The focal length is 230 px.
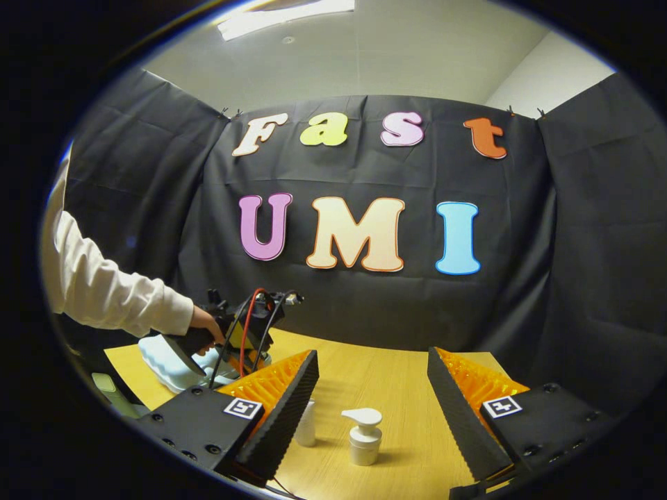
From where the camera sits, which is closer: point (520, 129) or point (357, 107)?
point (520, 129)

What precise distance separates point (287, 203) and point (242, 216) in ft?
0.822

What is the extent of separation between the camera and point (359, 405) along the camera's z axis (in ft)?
1.404

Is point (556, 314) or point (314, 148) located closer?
point (556, 314)

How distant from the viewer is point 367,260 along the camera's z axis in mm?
816

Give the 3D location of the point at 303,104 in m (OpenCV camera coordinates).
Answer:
(-0.269, -1.125, 1.225)

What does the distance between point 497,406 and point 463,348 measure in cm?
85.7

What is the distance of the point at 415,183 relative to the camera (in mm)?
840

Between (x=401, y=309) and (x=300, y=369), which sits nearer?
(x=300, y=369)

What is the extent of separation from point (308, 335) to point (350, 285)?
32.0 centimetres

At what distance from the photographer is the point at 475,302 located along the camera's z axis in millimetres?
678

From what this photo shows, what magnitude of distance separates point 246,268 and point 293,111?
1.167 meters

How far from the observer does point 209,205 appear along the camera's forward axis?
3.569 feet

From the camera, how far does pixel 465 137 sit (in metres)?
0.818

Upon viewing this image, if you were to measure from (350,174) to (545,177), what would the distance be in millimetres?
922

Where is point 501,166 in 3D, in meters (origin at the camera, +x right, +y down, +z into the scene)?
(0.726, -0.444, 0.721)

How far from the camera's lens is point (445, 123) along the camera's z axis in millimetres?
868

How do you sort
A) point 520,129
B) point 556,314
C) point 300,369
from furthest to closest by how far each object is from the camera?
1. point 520,129
2. point 556,314
3. point 300,369

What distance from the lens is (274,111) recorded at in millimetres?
1287

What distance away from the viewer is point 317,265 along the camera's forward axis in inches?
33.96

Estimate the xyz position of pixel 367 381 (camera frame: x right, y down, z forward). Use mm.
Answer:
(82, 441, 550)

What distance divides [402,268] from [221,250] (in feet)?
2.803

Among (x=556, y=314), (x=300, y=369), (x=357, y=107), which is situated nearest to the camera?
(x=300, y=369)
